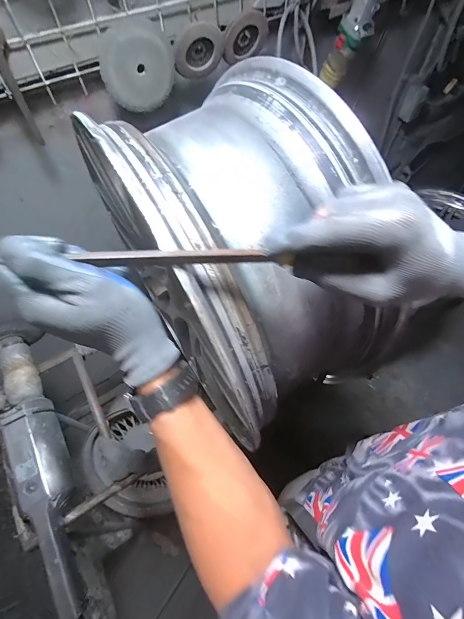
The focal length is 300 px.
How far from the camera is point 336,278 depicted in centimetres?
23.9

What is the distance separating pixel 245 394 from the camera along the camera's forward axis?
294 mm

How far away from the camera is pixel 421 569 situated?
17.7 centimetres

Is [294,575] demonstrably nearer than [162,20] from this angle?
Yes

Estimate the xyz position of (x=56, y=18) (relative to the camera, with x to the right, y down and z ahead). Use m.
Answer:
(-0.257, -0.424, 0.439)

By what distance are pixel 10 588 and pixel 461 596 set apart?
1505 millimetres

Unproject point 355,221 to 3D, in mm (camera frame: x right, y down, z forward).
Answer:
(86, -61, 210)

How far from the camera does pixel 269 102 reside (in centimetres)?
34.6

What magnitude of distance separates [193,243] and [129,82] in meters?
0.449

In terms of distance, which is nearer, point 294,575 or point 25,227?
point 294,575

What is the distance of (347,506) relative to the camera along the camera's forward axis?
282 mm

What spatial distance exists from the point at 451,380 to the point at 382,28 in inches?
51.08

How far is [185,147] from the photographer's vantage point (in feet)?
1.093

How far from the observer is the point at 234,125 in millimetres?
346

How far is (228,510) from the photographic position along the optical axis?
25.2cm

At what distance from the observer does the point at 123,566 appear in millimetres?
1047

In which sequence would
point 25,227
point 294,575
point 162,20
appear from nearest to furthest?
point 294,575 < point 162,20 < point 25,227

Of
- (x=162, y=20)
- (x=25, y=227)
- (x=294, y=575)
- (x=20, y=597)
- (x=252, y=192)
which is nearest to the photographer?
(x=294, y=575)

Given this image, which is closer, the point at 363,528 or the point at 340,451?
the point at 363,528

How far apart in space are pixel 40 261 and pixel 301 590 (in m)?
0.289

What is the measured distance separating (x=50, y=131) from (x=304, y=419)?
1221mm

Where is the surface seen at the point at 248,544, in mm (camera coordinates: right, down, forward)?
(13, 193, 247)

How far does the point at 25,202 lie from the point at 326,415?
122.4cm
